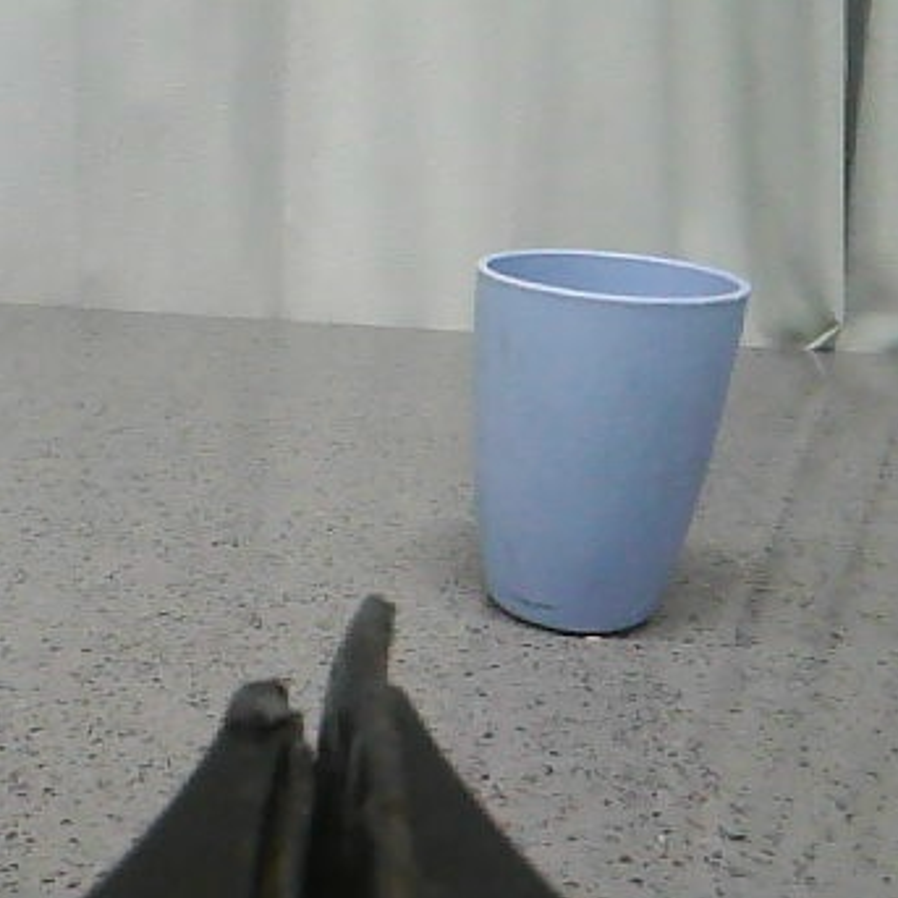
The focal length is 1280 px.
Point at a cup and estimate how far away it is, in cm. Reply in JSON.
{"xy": [603, 346], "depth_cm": 34.5}
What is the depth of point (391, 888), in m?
0.083
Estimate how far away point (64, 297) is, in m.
0.786
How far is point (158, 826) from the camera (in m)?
0.093
